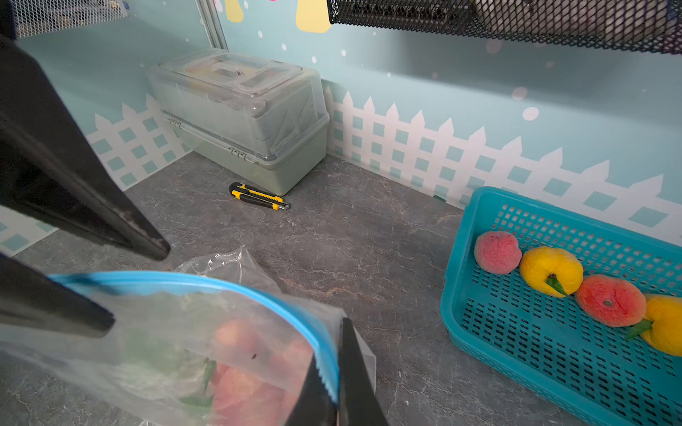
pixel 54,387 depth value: 0.336 meters
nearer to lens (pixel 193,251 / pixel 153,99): pixel 193,251
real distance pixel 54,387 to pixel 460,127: 0.765 meters
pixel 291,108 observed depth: 0.482 meters
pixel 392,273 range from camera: 0.434 meters
